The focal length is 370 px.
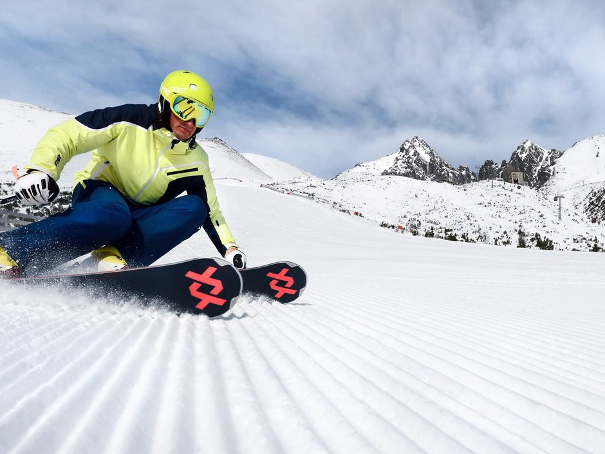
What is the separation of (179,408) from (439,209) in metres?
30.5

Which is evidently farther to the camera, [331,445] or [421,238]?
[421,238]

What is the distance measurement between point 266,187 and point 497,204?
770 inches

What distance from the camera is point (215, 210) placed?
3.31 meters

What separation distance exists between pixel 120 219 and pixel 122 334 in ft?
4.04

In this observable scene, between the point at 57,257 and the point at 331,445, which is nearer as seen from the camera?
the point at 331,445

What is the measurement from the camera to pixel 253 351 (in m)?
1.50

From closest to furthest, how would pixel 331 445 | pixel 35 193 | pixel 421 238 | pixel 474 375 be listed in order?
pixel 331 445, pixel 474 375, pixel 35 193, pixel 421 238

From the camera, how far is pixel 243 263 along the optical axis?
122 inches

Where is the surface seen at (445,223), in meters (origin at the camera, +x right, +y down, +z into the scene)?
(9.74, -0.22, 24.64)

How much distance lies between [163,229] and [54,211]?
586 inches

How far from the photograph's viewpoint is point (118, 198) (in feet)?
8.75

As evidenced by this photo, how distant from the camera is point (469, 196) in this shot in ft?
108

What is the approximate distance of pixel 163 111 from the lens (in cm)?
279

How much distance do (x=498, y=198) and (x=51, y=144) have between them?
35.1m

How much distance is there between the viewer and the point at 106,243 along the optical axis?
8.70ft

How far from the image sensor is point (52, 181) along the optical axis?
233cm

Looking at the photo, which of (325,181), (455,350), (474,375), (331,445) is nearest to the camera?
(331,445)

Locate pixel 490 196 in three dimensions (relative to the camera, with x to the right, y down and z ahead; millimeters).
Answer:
(17064, -2738, 32623)

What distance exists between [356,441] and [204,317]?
57.5 inches

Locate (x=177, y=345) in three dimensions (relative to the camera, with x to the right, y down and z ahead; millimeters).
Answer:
(-478, 459, 1477)

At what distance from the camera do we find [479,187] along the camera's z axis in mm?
36666
